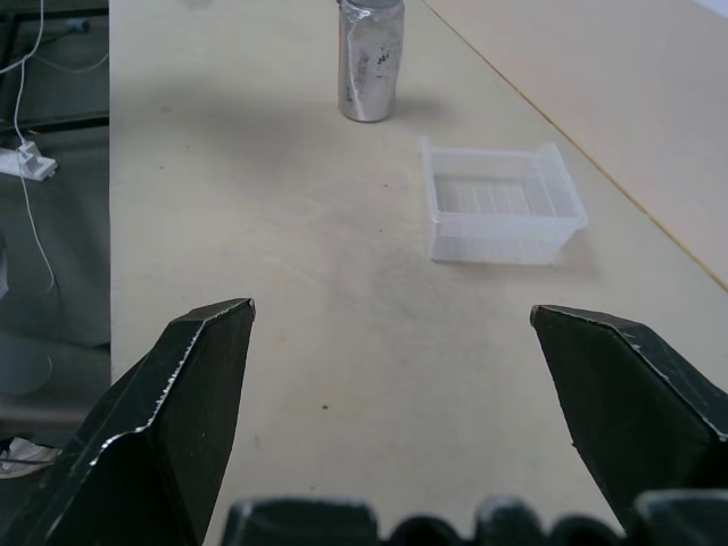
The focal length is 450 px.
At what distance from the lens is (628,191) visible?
36.5 centimetres

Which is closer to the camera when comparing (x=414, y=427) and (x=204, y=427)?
(x=204, y=427)

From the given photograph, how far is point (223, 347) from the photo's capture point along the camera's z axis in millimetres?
82

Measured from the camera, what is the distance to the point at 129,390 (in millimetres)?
61

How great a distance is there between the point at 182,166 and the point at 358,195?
0.479 ft

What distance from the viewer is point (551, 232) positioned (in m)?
0.297

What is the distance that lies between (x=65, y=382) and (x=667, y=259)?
0.513 metres

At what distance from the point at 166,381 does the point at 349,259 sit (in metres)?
0.249

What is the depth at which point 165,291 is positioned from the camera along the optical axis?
28.5 cm

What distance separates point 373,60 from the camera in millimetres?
373

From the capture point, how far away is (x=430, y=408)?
243 millimetres

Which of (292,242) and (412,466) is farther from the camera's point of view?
(292,242)

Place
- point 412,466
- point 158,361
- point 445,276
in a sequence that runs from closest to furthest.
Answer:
point 158,361
point 412,466
point 445,276

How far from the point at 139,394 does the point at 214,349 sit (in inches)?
0.68

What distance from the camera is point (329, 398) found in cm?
24.4

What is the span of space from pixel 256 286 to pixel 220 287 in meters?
0.023

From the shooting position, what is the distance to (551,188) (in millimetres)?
342

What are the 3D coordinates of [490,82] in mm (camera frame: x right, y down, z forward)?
(139, -202, 472)

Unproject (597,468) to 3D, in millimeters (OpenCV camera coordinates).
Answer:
(42, 34, 78)

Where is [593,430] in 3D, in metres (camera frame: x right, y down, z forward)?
(0.042, 0.028, 0.080)

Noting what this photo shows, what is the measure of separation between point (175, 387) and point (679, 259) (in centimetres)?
36.3

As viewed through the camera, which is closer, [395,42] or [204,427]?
[204,427]

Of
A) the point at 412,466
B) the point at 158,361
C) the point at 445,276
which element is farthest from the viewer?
the point at 445,276
